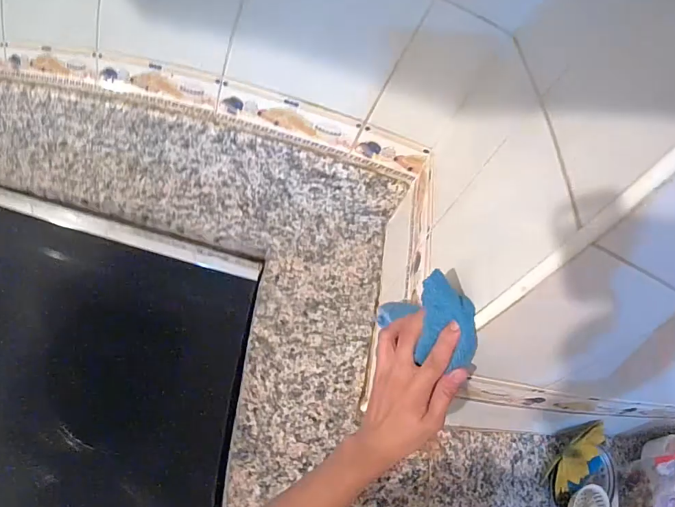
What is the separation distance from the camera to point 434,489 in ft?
1.559

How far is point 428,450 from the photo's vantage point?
503 mm

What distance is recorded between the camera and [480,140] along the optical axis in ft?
1.548

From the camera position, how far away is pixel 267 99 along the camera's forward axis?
0.535 metres

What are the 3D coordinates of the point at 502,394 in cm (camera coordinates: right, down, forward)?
(18.0, 15.5, 41.9)

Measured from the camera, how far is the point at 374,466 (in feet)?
1.098

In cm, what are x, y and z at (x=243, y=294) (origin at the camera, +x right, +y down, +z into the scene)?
(-13.2, 5.5, 57.4)

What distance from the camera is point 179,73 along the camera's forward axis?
0.511m

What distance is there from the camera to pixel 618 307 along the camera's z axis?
0.265 metres

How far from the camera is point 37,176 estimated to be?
538mm

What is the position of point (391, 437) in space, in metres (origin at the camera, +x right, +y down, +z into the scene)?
(0.045, 0.161, 0.342)

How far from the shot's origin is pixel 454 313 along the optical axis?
31.7 centimetres
